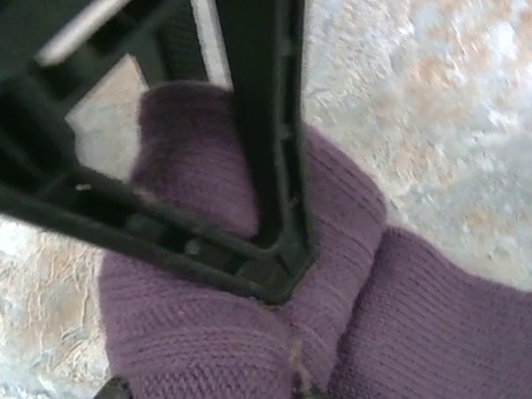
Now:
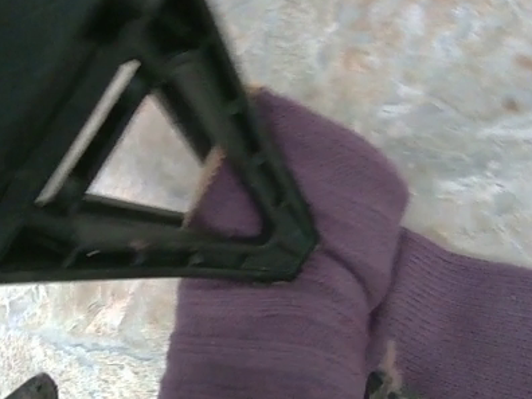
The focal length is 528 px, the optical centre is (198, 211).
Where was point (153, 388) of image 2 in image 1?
out of view
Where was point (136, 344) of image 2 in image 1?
out of view
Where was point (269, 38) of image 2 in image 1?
[330, 27]
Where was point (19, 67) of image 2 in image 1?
moved
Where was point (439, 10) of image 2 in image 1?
out of view
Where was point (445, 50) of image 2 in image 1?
out of view
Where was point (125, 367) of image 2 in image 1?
out of view
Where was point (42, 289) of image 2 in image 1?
out of view
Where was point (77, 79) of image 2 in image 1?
moved
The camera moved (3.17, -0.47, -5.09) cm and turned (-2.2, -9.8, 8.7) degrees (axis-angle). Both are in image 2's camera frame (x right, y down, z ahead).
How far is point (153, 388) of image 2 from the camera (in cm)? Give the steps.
Match in image 1: out of view, so can't triangulate
Depth by eye ≈ 16.4 cm
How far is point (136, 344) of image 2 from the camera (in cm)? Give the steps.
Match in image 1: out of view, so can't triangulate
Depth by eye ≈ 17.1 cm
